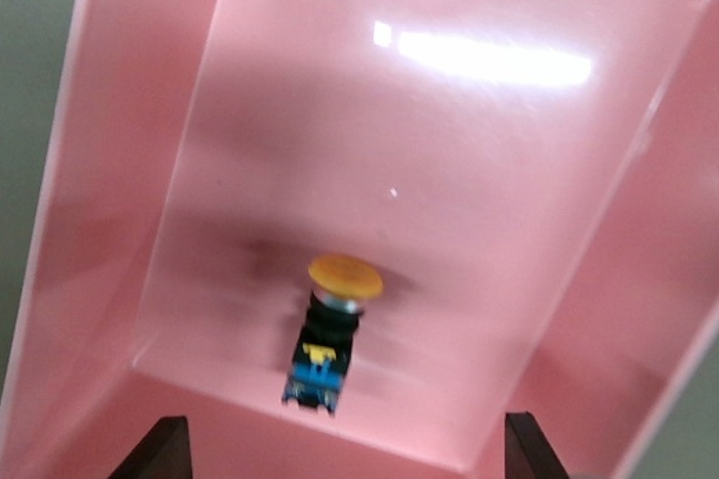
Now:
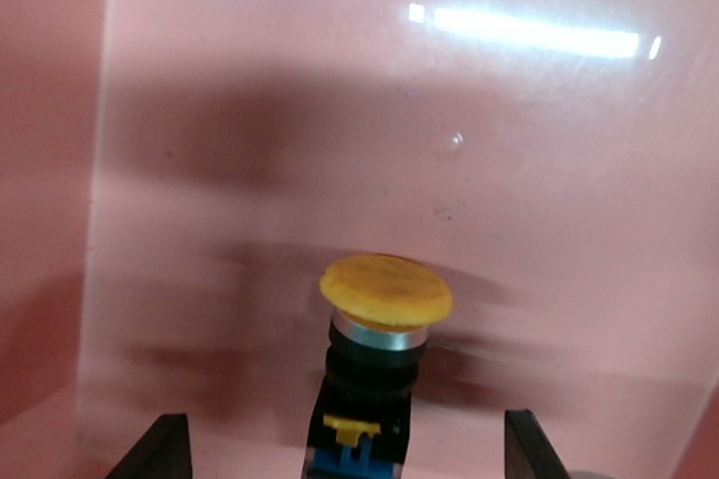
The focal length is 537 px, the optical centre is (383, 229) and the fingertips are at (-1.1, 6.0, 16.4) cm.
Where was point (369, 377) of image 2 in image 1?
[330, 325]
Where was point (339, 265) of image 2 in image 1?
[320, 259]
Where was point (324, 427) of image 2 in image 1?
[302, 350]
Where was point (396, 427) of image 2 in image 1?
[344, 355]
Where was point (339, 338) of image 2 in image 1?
[315, 302]
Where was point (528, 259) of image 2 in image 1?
[428, 265]
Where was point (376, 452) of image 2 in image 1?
[332, 368]
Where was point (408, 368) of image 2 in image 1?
[353, 323]
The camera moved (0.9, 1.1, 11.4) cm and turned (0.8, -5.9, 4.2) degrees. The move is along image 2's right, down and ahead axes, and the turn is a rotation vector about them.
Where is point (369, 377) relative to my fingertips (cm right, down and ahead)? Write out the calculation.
Same point in image 1: (330, 325)
Lens distortion: small
Without the rotation = (330, 325) rotated by (-0.8, 5.9, -4.2) degrees = (393, 334)
Parallax in y = 334 - 377 = -43 px
Pixels from centre = 334 - 229 = 105 px
Depth = (focal length · move down - pixels from centre · move ahead) / parallax = (537 · 1.1 - 105 · 11.4) / (-43) = (590.7 - 1197) / (-43) = -606.3 / (-43) = 14.1 cm
Right of the camera = (x - centre x) · depth / focal length = (369 - 383) · 14.1 / 537 = -0.4 cm
Down from the camera = (y - centre y) · depth / focal length = (377 - 229) · 14.1 / 537 = 3.9 cm
Offset = (right, down, depth) - fingertips = (-0.4, 3.9, 14.1) - (-1.1, 6.0, 16.4) = (0.7, -2.1, -2.3) cm
Would closing now pinch that exact spot? no
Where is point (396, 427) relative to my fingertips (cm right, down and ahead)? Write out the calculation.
Same point in image 1: (344, 355)
Lens distortion: small
Without the rotation = (344, 355) rotated by (-0.8, 5.9, -4.2) degrees = (409, 363)
Parallax in y = 363 - 427 = -64 px
Pixels from centre = 363 - 229 = 134 px
Depth = (focal length · move down - pixels from centre · move ahead) / parallax = (537 · 1.1 - 134 · 11.4) / (-64) = (590.7 - 1527.6) / (-64) = -936.9 / (-64) = 14.6 cm
Right of the camera = (x - centre x) · depth / focal length = (396 - 383) · 14.6 / 537 = 0.4 cm
Down from the camera = (y - centre y) · depth / focal length = (427 - 229) · 14.6 / 537 = 5.4 cm
Offset = (right, down, depth) - fingertips = (0.4, 5.4, 14.6) - (-1.1, 6.0, 16.4) = (1.5, -0.6, -1.8) cm
Would closing now pinch that exact spot? yes
